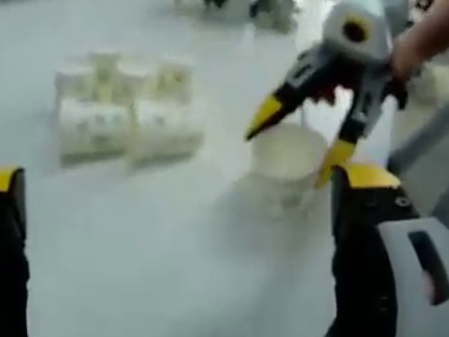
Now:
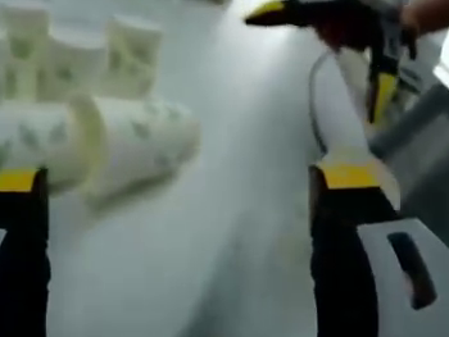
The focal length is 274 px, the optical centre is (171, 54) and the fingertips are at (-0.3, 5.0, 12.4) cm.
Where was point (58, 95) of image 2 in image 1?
[122, 102]
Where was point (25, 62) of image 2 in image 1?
[105, 83]
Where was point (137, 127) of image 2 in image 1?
[159, 119]
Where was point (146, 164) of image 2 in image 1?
[164, 143]
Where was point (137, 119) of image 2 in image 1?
[160, 116]
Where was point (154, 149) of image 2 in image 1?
[169, 134]
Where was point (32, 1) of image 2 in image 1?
[116, 46]
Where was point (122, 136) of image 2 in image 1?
[148, 123]
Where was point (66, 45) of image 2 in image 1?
[126, 74]
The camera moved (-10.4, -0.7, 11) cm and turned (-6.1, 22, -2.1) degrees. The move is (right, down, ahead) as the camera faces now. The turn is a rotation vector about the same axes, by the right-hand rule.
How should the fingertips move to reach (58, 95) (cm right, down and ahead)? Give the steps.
In image 1: (122, 102)
Lens distortion: too large to triangulate
Depth ≈ 19.0 cm
Right of the camera ≈ -8.4 cm
Down from the camera ≈ 3.1 cm
From the fingertips = (right, down, depth) - fingertips = (-8.4, 3.1, 19.0) - (-0.3, 5.0, 12.4) = (-8.1, -1.9, 6.6) cm
Between the fingers? no
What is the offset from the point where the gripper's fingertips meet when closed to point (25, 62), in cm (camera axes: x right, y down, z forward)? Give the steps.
In image 1: (105, 83)
Lens distortion: too large to triangulate
Depth ≈ 20.6 cm
Right of the camera ≈ -12.3 cm
Down from the camera ≈ 0.7 cm
From the fingertips = (right, down, depth) - fingertips = (-12.3, 0.7, 20.6) - (-0.3, 5.0, 12.4) = (-12.0, -4.3, 8.2) cm
Between the fingers? no
